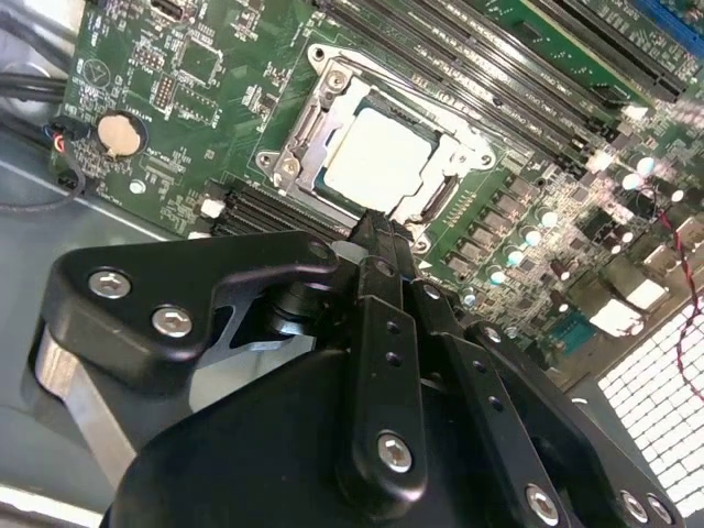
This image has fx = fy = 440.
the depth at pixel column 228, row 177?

8.8 in

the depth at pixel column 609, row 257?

9.5 in

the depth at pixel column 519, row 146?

8.3 in

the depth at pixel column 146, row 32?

7.5 in

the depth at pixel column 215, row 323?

3.6 in

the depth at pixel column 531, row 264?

9.6 in

